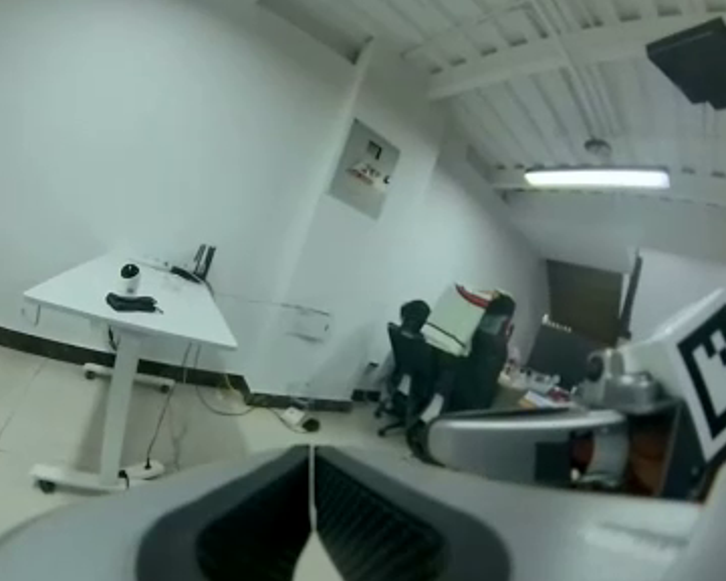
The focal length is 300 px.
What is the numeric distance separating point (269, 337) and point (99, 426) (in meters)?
1.10

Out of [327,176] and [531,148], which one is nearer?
[327,176]

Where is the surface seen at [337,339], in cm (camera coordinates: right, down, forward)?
(-17.6, 36.0, 217.9)

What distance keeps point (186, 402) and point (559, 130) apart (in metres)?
3.44

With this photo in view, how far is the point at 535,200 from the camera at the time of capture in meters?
3.40

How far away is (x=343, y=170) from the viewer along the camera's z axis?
1.92m

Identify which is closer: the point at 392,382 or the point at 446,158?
the point at 392,382

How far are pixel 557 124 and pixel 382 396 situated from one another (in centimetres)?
265.2

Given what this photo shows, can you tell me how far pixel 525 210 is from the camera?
11.484 ft

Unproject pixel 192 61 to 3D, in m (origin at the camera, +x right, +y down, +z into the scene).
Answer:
(-0.952, -1.409, 1.383)

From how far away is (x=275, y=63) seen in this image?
1689mm

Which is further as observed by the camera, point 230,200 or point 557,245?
point 557,245

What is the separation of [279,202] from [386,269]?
3.036 feet

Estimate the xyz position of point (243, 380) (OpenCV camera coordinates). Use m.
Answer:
(-0.826, 0.639, 1.953)

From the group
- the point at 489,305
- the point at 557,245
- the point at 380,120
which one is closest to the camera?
the point at 489,305

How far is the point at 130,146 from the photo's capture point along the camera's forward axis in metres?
1.29

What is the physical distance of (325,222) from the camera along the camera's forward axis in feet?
6.31

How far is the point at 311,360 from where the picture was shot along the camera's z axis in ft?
6.82

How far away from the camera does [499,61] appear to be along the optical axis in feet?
5.58

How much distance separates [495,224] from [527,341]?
7.468 ft

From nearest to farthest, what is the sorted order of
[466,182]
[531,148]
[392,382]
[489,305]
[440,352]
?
[489,305] < [440,352] < [392,382] < [531,148] < [466,182]

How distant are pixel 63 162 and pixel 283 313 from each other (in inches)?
63.17

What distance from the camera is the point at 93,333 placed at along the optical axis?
133.2 cm
